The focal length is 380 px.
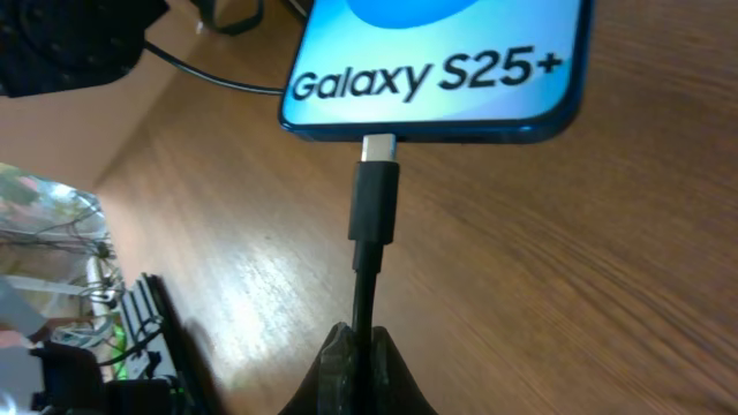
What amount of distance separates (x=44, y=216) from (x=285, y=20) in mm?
2561

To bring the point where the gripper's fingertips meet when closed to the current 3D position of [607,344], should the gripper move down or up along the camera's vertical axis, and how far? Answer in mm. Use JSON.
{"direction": "down", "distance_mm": 56}

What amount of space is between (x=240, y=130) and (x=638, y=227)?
1.639 ft

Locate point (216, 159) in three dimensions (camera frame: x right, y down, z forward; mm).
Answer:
(-226, -71, 566)

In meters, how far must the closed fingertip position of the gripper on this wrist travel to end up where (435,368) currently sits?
0.229

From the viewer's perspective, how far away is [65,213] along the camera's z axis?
7.803 ft

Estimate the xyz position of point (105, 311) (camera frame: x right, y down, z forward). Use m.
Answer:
(-1.629, 0.662, 2.320)

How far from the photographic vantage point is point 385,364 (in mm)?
70

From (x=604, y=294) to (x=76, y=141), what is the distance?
34.91 inches

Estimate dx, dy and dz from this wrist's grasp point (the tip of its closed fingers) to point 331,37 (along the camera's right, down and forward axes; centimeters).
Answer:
(-0.9, -8.2, 1.0)

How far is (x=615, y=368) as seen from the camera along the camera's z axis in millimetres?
239

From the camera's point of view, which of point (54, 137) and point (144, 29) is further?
point (54, 137)

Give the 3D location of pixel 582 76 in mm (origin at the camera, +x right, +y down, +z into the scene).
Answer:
(41, -25, 71)

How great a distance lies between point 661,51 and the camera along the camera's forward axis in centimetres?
29.2

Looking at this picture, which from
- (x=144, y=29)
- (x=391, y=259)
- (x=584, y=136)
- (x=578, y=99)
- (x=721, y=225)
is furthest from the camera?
(x=391, y=259)

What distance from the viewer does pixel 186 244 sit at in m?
0.530

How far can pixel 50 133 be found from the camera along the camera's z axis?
2.271 ft

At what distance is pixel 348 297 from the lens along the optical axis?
360mm

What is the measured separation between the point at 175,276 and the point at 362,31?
515 mm

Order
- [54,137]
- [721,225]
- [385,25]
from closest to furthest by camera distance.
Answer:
[385,25]
[721,225]
[54,137]

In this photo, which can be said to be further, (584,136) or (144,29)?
(584,136)

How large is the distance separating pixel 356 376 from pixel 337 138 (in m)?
0.059

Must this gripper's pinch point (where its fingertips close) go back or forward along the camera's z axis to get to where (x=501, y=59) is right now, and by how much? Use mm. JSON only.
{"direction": "back", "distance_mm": 17}

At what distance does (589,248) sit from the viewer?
0.270 metres

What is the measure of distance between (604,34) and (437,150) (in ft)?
0.566

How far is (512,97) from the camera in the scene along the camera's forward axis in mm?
74
